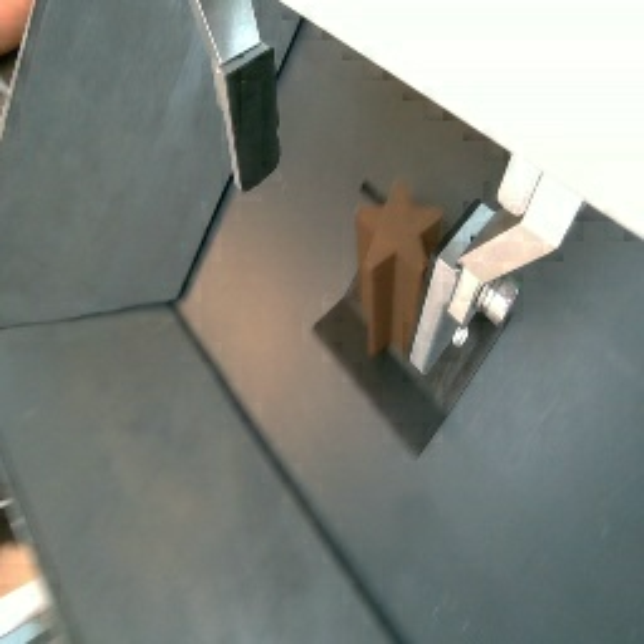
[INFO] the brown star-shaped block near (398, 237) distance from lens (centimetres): 23.8
